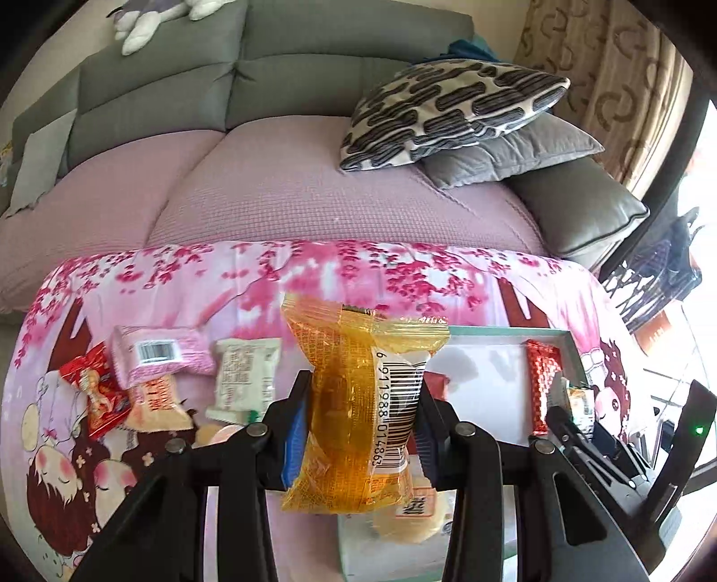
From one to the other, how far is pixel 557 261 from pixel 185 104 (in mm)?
1052

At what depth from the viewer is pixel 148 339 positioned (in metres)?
0.174

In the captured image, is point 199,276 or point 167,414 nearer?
point 167,414

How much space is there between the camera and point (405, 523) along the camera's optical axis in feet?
0.458

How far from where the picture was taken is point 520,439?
222 millimetres

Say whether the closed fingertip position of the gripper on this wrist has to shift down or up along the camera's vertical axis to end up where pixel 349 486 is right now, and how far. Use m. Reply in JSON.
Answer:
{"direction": "down", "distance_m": 0.035}

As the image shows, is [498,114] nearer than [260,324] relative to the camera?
No

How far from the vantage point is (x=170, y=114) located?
542 millimetres

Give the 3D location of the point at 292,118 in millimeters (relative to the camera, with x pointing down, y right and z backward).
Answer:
(-528, -180, -616)

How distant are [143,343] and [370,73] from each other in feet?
2.755

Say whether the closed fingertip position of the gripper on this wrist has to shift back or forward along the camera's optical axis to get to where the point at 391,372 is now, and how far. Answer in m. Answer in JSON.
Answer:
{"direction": "back", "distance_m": 0.037}

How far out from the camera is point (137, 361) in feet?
0.515

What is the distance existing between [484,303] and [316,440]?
0.929 feet

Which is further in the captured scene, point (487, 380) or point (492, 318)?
point (492, 318)

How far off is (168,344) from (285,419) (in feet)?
0.553

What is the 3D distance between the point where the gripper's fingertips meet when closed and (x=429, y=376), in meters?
0.119

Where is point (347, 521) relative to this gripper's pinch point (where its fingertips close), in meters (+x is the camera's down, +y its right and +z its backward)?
(0.123, -0.007, -0.028)

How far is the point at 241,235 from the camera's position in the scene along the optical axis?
349mm

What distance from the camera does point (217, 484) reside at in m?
0.063

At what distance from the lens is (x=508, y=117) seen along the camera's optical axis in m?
0.299

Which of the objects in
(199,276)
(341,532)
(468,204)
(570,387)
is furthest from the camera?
(468,204)

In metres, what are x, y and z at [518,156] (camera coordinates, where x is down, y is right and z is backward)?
(-0.283, 0.299, -0.389)

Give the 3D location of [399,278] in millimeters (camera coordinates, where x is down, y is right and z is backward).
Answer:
(-35, 49, -317)

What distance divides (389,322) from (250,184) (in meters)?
0.402

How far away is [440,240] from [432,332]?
298 millimetres

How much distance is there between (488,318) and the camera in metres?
0.304

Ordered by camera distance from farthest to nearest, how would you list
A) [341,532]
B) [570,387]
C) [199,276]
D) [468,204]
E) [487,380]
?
[468,204] → [199,276] → [487,380] → [570,387] → [341,532]
